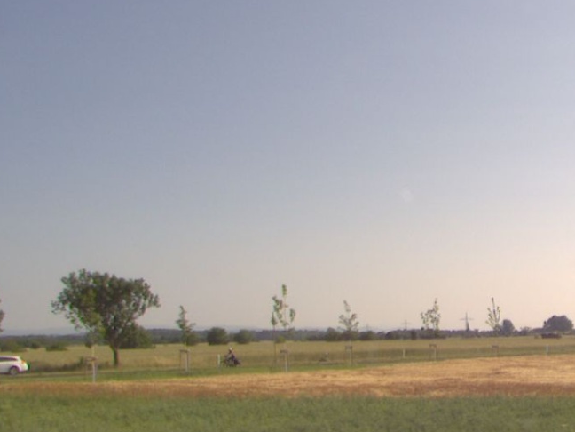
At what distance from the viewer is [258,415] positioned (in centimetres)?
3483

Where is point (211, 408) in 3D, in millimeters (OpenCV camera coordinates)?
(-3002, 7433, 36222)

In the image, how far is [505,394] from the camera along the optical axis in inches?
1637

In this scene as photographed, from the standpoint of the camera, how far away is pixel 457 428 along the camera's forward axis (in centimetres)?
2824

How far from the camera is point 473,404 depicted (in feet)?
118

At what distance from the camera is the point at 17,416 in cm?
3650

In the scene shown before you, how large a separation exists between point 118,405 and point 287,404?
25.2ft

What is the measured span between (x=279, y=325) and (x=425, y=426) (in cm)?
3946

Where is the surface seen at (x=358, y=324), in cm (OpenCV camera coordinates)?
(611, 897, 7678)

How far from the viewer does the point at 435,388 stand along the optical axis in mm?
43605

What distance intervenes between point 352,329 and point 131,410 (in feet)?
138

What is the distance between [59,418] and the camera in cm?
3383

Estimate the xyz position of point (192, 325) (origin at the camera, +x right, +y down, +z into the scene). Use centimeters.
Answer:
(-682, 790, 6807)

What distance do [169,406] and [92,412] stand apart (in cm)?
287

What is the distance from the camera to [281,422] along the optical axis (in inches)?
1158

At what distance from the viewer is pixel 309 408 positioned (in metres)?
36.0
